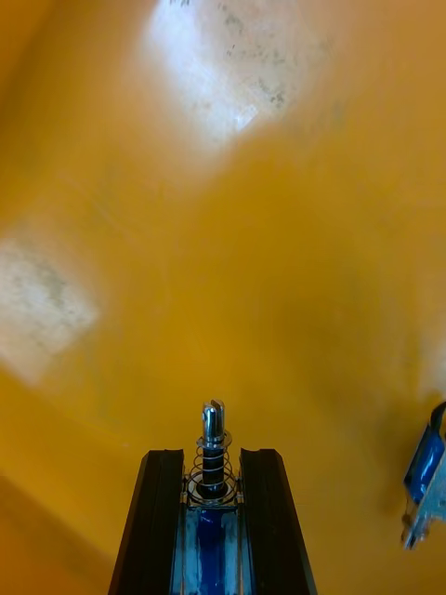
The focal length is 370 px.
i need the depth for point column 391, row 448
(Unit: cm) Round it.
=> 14
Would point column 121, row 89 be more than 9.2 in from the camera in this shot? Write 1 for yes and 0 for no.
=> 0
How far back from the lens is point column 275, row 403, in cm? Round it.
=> 14
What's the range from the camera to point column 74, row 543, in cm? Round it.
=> 18
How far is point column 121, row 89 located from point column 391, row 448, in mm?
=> 161
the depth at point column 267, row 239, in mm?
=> 122
